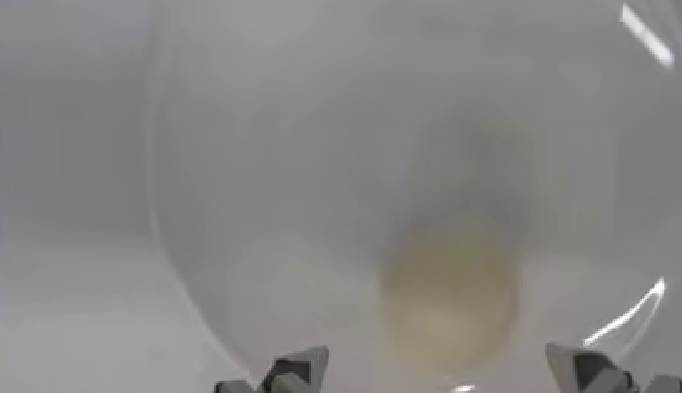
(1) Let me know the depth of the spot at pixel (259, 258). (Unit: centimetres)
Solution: 30.8 centimetres.
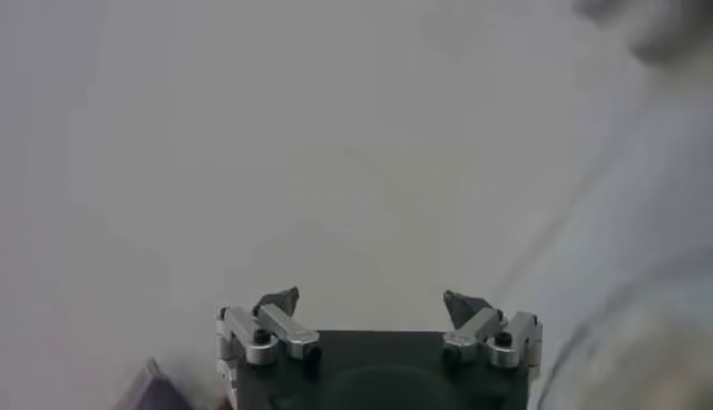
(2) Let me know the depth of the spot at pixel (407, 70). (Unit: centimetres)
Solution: 42.0 centimetres.
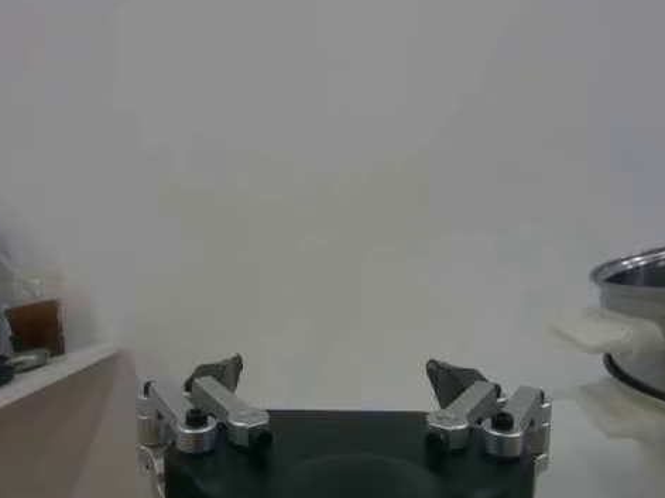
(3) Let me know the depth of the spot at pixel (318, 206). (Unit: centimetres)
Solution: 69.1 centimetres.
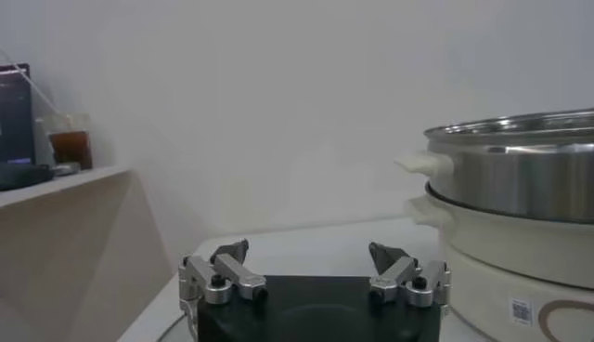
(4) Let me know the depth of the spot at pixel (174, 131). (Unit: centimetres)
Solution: 71.0 centimetres.
